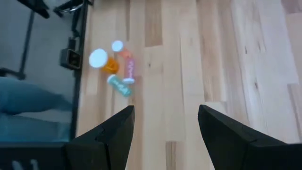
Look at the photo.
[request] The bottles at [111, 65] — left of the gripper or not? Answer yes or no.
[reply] Yes
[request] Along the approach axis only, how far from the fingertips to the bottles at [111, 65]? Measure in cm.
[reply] 26.5 centimeters
